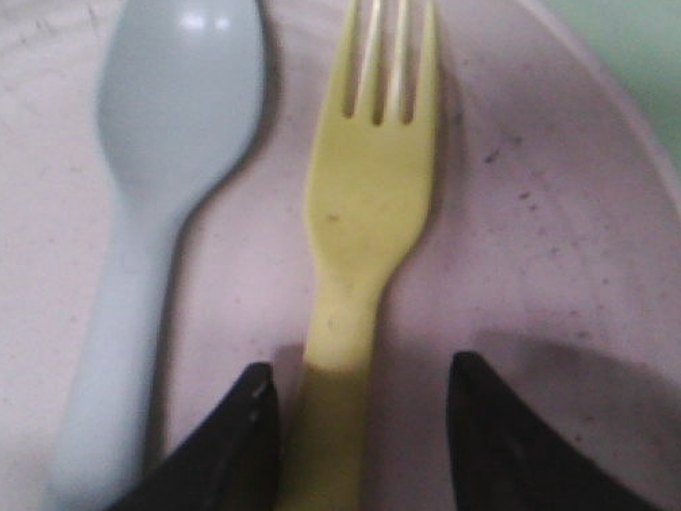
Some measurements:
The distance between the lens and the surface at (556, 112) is one hundred twenty-eight millimetres.
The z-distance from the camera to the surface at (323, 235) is one hundred twenty-one millimetres.
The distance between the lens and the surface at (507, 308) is one hundred thirty millimetres.
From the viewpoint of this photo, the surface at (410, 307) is one hundred thirty-one millimetres away.
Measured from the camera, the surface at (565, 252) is one hundred thirty millimetres away.
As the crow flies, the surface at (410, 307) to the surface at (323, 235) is twenty-four millimetres.
